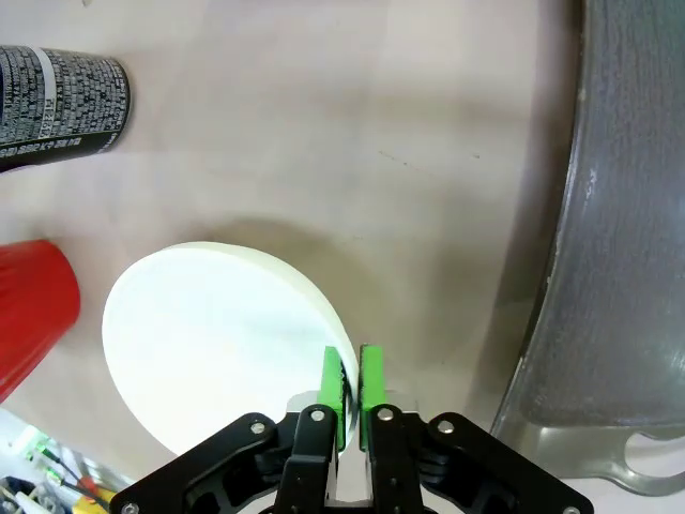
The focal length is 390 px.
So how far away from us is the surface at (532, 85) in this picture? I'd say 5.3in.
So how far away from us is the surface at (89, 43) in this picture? I'd say 5.8in.
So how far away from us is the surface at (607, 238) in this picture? I'd say 5.7in.
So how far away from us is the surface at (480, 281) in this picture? I'd say 6.4in.
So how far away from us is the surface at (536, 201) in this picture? I'd say 5.8in.
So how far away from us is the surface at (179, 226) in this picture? I'd say 6.9in.
